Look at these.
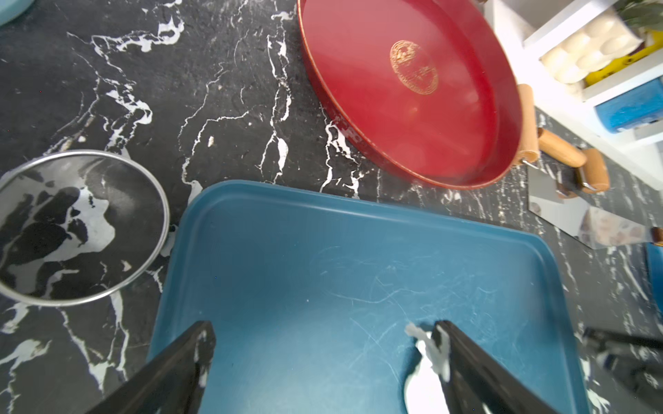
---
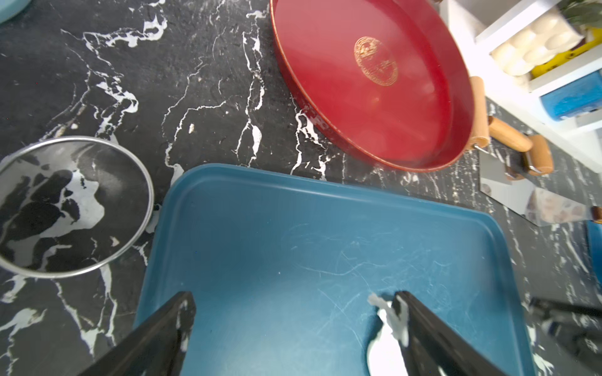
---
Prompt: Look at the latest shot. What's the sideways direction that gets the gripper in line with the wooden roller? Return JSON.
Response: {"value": "right"}

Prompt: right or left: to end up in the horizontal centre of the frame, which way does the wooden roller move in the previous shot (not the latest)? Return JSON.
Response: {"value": "left"}

